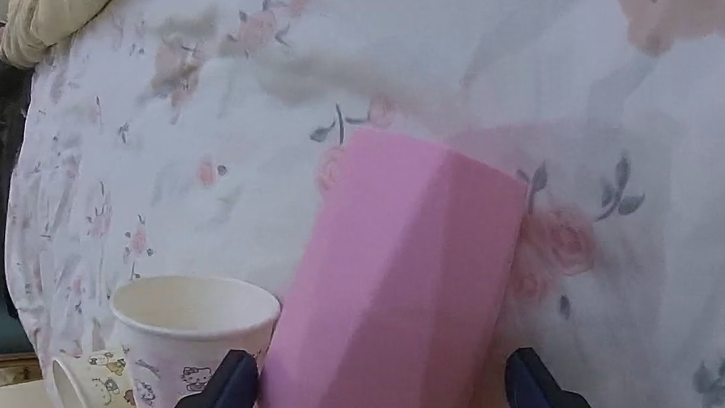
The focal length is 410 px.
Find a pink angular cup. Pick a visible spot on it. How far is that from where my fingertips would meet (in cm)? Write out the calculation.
Where the fingertips would meet: at (384, 362), depth ~ 12.9 cm
Pink angular cup: at (392, 303), depth ~ 8.7 cm
Forward = object depth - fingertip depth = 8.7 - 12.9 = -4.2 cm
Right of the fingertips ~ 0.1 cm
Down from the fingertips ~ -2.5 cm
Total distance = sqrt(forward**2 + right**2 + down**2) = sqrt((-4.2)**2 + 0.1**2 + (-2.5)**2) = 4.9 cm
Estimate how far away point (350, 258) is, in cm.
9.1
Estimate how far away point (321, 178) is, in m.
0.16
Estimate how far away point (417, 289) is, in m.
0.09
